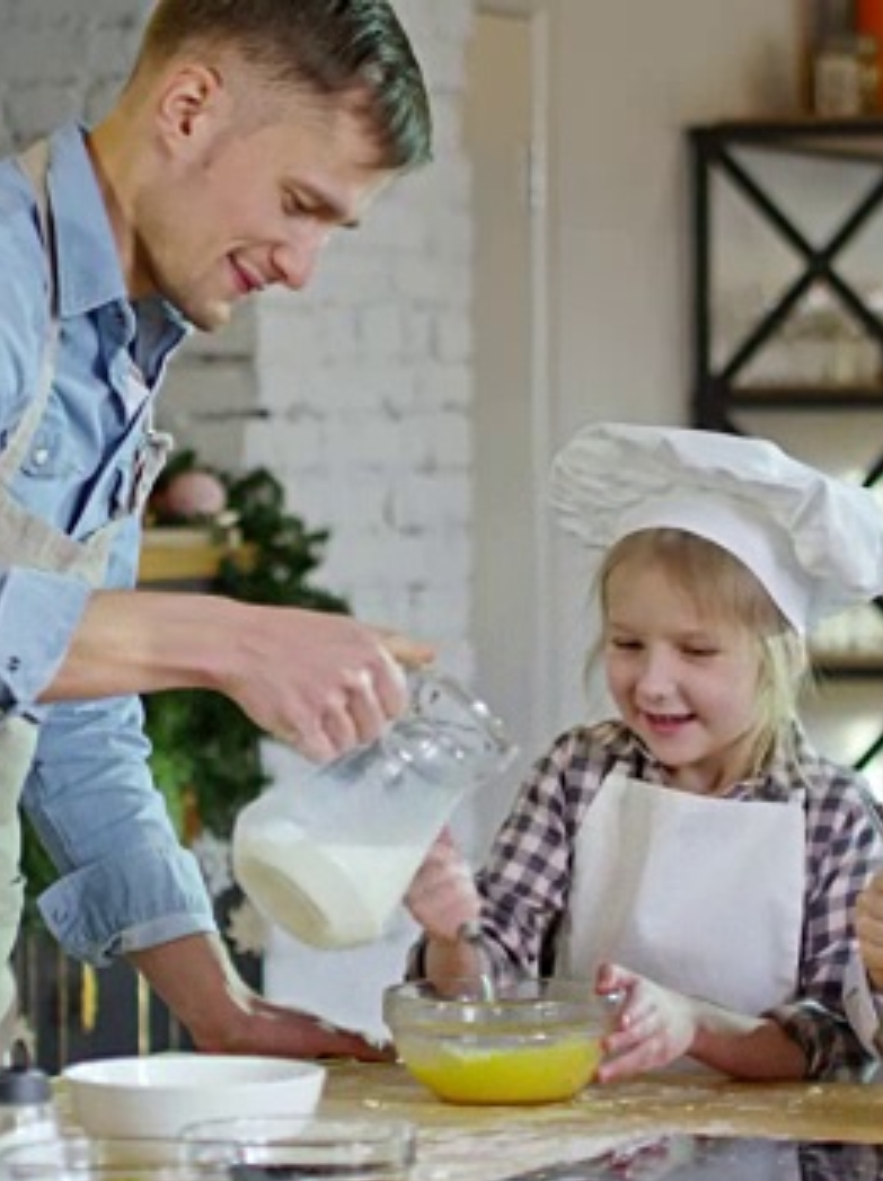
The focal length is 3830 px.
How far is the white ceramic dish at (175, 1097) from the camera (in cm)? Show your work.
Opposite edges: (55, 1095), (322, 1095)
True span ≈ 17.6 cm
Span in pixels = 322 - 55 = 267 px
Depth = focal length × true span / span in pixels = 3830 × 17.6 / 267 = 252.5 cm
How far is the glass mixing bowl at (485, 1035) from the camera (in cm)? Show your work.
Opposite edges: (383, 1019), (611, 1016)
True span ≈ 17.8 cm
Span in pixels = √((611 - 383)² + (1019 - 1016)²) = 228 px
Depth = focal length × true span / span in pixels = 3830 × 17.8 / 228 = 299.0 cm
